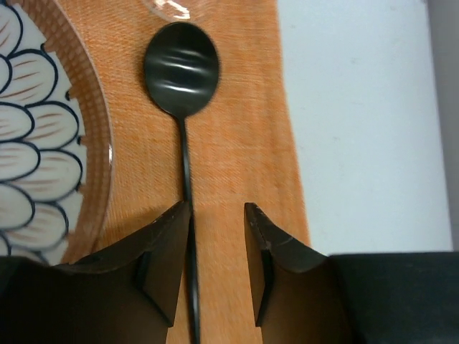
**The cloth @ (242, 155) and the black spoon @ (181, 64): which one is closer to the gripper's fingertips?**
the cloth

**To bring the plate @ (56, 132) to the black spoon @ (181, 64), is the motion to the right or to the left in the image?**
right

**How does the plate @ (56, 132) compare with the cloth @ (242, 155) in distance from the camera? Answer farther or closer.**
closer

